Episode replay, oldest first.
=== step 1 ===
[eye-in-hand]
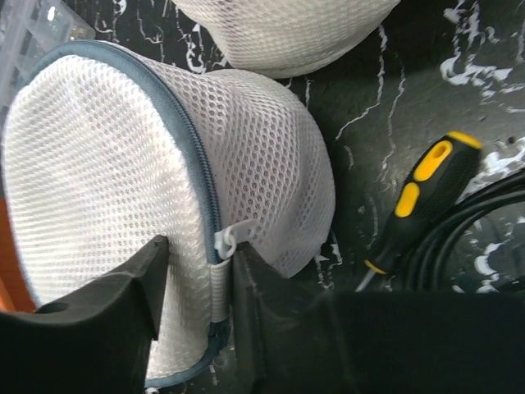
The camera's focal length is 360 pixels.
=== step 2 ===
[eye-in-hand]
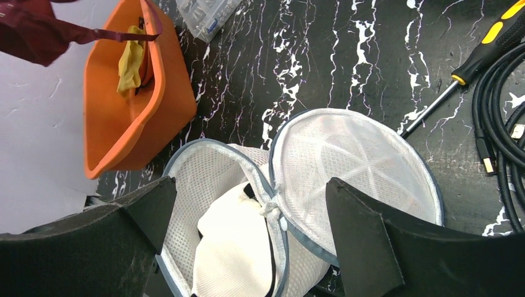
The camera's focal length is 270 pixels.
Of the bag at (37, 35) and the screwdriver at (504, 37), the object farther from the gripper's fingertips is the bag.
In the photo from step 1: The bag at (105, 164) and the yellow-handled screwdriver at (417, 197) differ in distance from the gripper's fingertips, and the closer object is the bag.
